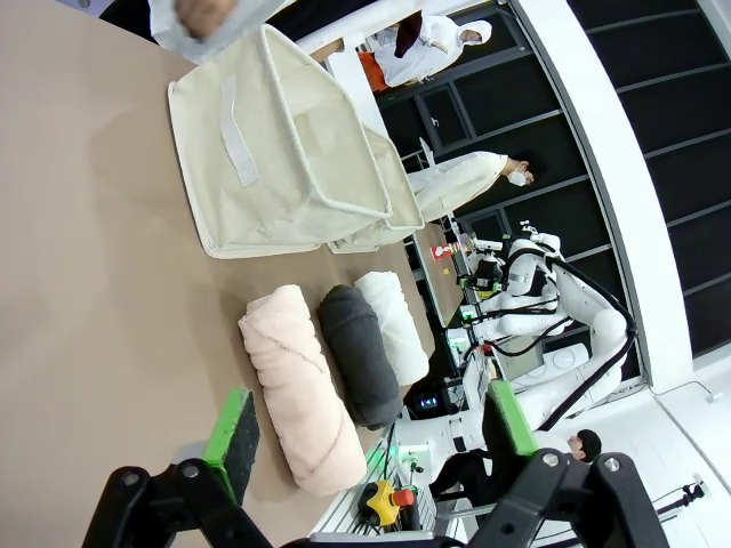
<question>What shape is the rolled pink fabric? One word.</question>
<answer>Cylindrical</answer>
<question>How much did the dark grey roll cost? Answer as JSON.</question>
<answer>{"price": null, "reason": "can't tell from the photo"}</answer>
<question>Depth difference? the point at (538, 425) vs. the pink towel at pixel (299, 384). Tell me briefly.</question>
<answer>The point at (538, 425) sits 524 mm further back.</answer>
<question>Between the point at (657, 436) and the basket at pixel (275, 150), which is nearer the lens? Tell me briefly.</question>
<answer>The basket at pixel (275, 150) is nearer the lens.</answer>
<question>How far from the camera would you say the point at (399, 464) is? Tell me briefly.</question>
<answer>I'd say 1009 mm.</answer>
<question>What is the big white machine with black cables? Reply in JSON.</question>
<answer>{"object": "robot arm"}</answer>
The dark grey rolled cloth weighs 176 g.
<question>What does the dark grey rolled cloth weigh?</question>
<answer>176 g</answer>
<question>Let me check the distance from the basket at pixel (275, 150) to the pink towel at pixel (299, 384). Tell me briefly.</question>
<answer>Close to 219 mm.</answer>
